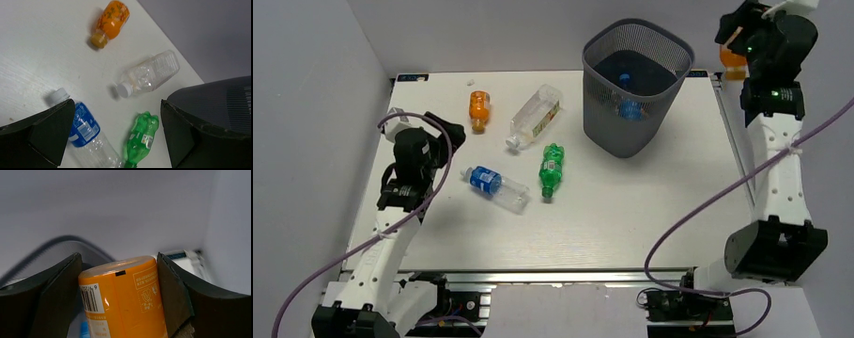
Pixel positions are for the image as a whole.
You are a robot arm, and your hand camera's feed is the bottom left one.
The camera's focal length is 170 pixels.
How far laterally do the gripper fingers have to travel to be aligned with the held orange bottle @ (122,306)? 0.4 cm right
please estimate depth for the held orange bottle @ (122,306) about 10.4 cm
